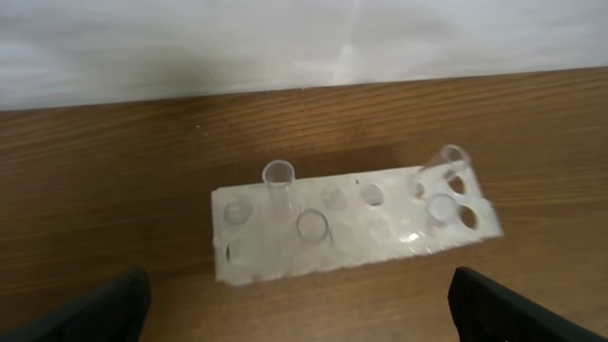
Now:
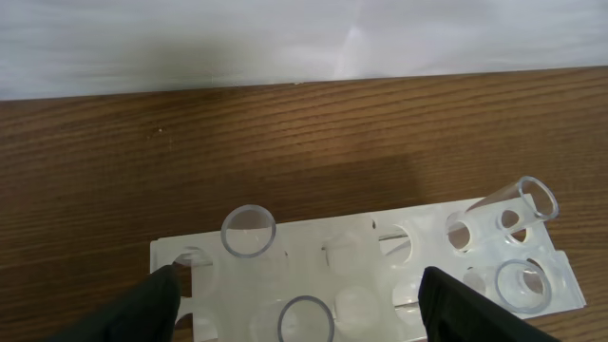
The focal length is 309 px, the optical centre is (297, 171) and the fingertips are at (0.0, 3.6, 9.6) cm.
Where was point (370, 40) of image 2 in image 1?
[360, 53]
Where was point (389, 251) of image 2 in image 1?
[367, 201]
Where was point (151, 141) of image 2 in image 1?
[191, 134]
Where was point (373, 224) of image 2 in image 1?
[357, 181]
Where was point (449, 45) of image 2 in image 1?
[425, 55]
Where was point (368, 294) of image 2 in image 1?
[353, 226]
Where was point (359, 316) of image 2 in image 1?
[347, 242]
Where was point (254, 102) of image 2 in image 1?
[268, 104]
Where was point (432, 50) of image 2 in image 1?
[411, 60]
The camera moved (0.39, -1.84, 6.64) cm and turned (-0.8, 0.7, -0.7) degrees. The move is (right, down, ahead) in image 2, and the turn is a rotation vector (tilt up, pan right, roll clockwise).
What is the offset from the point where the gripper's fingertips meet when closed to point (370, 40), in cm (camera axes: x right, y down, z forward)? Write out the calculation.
In image 1: (360, 53)
Lens distortion: small
Without the rotation = (360, 53) rotated by (0.8, -0.7, 0.7) degrees = (358, 49)
Shift in x = 358 − 370 = -12 px
Pixels from centre = 358 − 297 = 61 px
Depth = (focal length × move right − pixels from centre × move ahead) ÷ shift = (309 × 0.39 − 61 × 6.64) ÷ (-12) = (120.51 − 405.04) ÷ (-12) = -284.53 ÷ (-12) = 23.7 cm
Right of the camera ≈ 5.6 cm
Down from the camera ≈ -10.2 cm
From the fingertips = (right, down, depth) − fingertips = (5.6, -10.2, 23.7) − (0.0, 3.6, 9.6) = (5.6, -13.8, 14.1) cm
Is that point where the fingertips would close? no
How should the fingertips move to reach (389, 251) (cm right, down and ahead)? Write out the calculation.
In image 1: (367, 201)
Lens distortion: small
Without the rotation = (367, 201) rotated by (0.8, -0.7, 0.7) degrees = (363, 197)
Shift in y = 197 − 251 = -54 px
Pixels from centre = 197 − 171 = 26 px
Depth = (focal length × move down − pixels from centre × move ahead) ÷ shift = (309 × (-1.84) − 26 × 6.64) ÷ (-54) = (-568.56 − 172.64) ÷ (-54) = -741.2 ÷ (-54) = 13.7 cm
Right of the camera = (x − centre x) × depth ÷ focal length = (389 − 297) × 13.7 ÷ 309 = 4.1 cm
Down from the camera = (y − centre y) × depth ÷ focal length = (251 − 171) × 13.7 ÷ 309 = 3.5 cm
From the fingertips = (right, down, depth) − fingertips = (4.1, 3.5, 13.7) − (0.0, 3.6, 9.6) = (4.1, -0.1, 4.1) cm
Is that point where the fingertips would close? no
